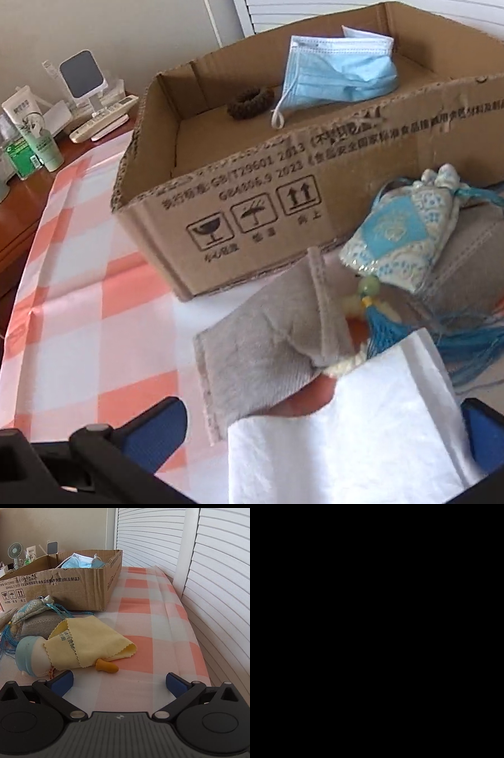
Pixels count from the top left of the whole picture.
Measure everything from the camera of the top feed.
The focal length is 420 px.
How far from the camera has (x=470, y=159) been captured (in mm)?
211

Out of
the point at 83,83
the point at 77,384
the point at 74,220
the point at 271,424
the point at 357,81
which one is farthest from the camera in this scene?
the point at 83,83

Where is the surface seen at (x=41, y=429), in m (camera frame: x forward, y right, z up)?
(0.221, -0.137, -0.104)

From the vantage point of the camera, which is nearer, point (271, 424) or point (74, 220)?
point (271, 424)

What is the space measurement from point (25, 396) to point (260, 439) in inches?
7.08

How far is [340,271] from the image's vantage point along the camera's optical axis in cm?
21.5

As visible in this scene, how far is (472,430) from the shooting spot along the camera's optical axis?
10.3 centimetres

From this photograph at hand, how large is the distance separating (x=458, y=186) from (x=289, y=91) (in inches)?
6.70

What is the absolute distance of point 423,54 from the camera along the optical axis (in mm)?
344

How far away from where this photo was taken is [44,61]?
713 millimetres

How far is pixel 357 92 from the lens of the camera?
12.51 inches

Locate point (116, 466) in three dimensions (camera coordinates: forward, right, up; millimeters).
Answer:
(75, -30, -43)

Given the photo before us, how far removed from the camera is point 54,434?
216 mm

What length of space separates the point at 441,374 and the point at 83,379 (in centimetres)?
20.8

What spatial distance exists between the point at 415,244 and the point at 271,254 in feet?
0.277

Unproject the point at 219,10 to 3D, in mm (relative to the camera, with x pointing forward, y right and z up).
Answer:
(924, -106, 608)

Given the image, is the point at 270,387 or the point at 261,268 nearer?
the point at 270,387

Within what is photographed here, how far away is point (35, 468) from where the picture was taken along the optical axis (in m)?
0.070

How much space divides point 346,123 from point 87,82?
2.083 ft

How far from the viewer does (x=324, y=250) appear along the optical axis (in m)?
0.240

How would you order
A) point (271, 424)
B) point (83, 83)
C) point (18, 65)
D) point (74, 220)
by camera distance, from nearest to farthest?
point (271, 424) → point (74, 220) → point (83, 83) → point (18, 65)

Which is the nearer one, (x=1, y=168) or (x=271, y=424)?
(x=271, y=424)

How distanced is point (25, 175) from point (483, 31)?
786 millimetres
